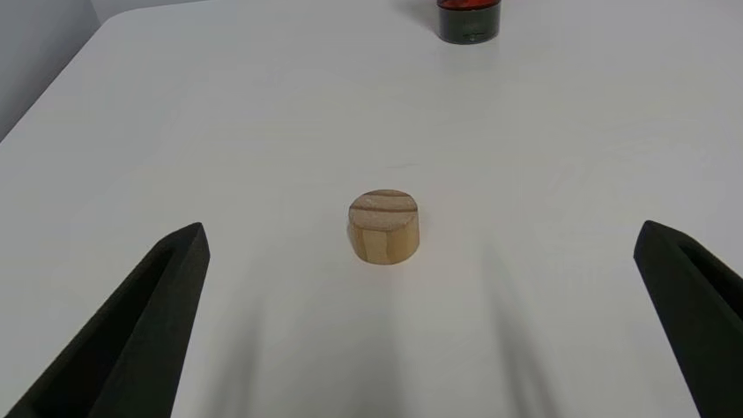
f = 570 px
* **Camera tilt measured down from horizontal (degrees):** 37
